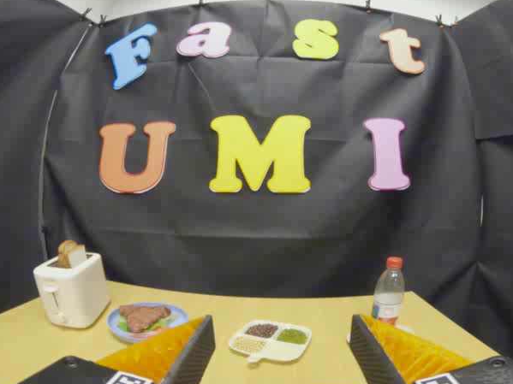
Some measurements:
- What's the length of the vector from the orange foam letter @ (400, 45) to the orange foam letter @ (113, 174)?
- 1395 mm.
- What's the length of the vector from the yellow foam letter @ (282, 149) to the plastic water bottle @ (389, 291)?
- 678 mm.
